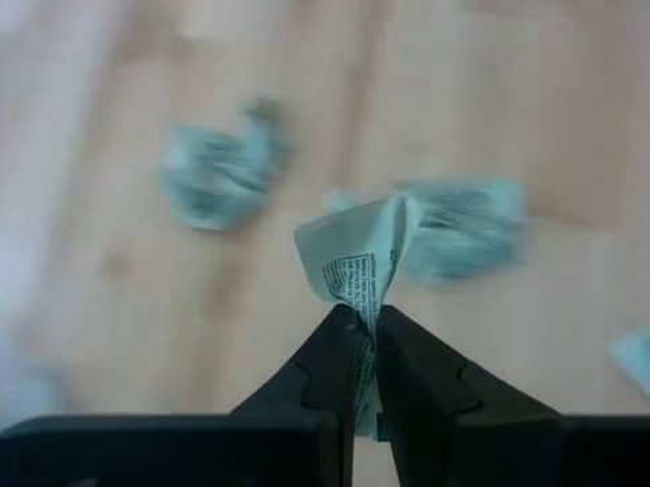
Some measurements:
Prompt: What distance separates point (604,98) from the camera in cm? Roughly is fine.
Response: 23 cm

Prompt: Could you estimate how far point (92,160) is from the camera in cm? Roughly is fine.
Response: 27 cm

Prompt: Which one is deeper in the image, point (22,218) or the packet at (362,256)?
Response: point (22,218)

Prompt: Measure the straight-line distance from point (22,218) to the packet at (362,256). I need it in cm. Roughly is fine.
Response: 25 cm

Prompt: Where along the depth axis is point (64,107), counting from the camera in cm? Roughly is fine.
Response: 29 cm

